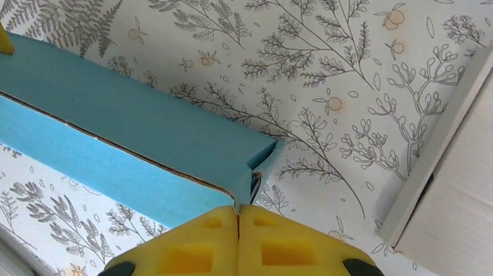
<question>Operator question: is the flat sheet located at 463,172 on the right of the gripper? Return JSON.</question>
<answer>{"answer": true}</answer>
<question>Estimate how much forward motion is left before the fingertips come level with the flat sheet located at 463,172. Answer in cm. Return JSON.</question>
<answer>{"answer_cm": 7.6}</answer>
